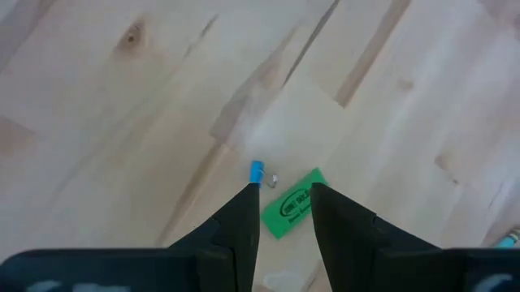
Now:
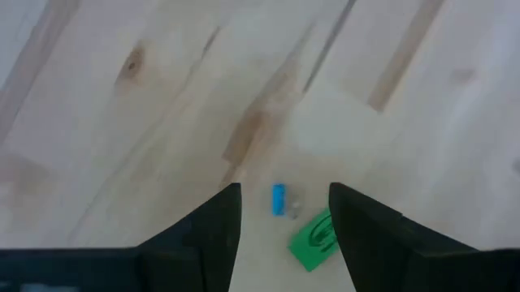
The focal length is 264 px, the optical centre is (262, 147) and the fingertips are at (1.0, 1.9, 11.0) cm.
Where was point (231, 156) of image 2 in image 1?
[216, 133]
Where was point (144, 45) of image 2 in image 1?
[144, 21]
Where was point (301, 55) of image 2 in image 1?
[283, 52]
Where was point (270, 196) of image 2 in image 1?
[249, 169]
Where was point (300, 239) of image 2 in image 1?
[272, 210]
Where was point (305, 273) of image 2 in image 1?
[274, 241]
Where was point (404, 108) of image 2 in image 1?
[361, 107]
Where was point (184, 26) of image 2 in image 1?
[184, 10]
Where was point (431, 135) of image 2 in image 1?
[380, 131]
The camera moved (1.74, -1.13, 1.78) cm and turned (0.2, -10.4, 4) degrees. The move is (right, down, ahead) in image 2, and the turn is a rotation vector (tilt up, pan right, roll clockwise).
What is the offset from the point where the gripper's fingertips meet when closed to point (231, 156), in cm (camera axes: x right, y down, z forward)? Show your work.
In image 1: (216, 133)
Lens distortion: small
Without the rotation = (216, 133) rotated by (-0.2, 10.4, -4) degrees = (264, 136)
Parallax in x = 264 - 231 = 33 px
Pixels from centre = 264 - 262 = 2 px
Depth = (focal length · move right - pixels from centre · move ahead) / parallax = (264 · 1.74 - 2 · 1.78) / 33 = (459.36 - 3.56) / 33 = 455.8 / 33 = 13.8 cm
Right of the camera = (x - centre x) · depth / focal length = (231 - 262) · 13.8 / 264 = -1.6 cm
Down from the camera = (y - centre y) · depth / focal length = (156 - 147) · 13.8 / 264 = 0.5 cm
From the fingertips = (right, down, depth) - fingertips = (-1.6, 0.5, 13.8) - (1.0, 1.9, 11.0) = (-2.6, -1.4, 2.8) cm
Would the fingertips close on that exact spot? no
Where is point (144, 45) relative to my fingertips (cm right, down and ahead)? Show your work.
In image 1: (144, 21)
Lens distortion: small
Without the rotation = (144, 21) rotated by (-0.2, 10.4, -4) degrees = (190, 36)
Parallax in x = 190 - 144 = 46 px
Pixels from centre = 190 - 262 = -72 px
Depth = (focal length · move right - pixels from centre · move ahead) / parallax = (264 · 1.74 - (-72) · 1.78) / 46 = (459.36 - (-128.16)) / 46 = 587.52 / 46 = 12.8 cm
Right of the camera = (x - centre x) · depth / focal length = (144 - 262) · 12.8 / 264 = -5.7 cm
Down from the camera = (y - centre y) · depth / focal length = (45 - 147) · 12.8 / 264 = -4.9 cm
From the fingertips = (right, down, depth) - fingertips = (-5.7, -4.9, 12.8) - (1.0, 1.9, 11.0) = (-6.7, -6.8, 1.8) cm
Would the fingertips close on that exact spot? no
